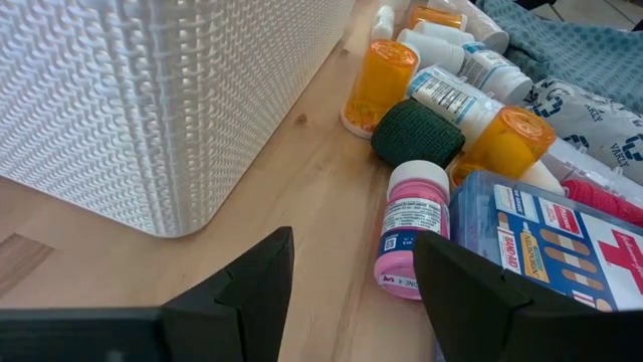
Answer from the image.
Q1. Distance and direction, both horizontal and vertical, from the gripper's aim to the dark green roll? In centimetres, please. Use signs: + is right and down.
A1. (5.3, -1.0)

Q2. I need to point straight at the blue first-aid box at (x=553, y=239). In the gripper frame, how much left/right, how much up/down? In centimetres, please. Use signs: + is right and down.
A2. (11.6, 3.4)

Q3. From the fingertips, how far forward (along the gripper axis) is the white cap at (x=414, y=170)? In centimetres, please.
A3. 9.9

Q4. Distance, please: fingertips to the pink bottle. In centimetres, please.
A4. 8.0

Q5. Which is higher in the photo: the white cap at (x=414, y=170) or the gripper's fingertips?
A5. the white cap at (x=414, y=170)

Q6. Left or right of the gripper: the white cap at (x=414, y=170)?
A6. right

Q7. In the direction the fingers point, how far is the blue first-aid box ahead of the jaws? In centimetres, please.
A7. 6.0

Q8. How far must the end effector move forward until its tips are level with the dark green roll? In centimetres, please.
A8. 13.1

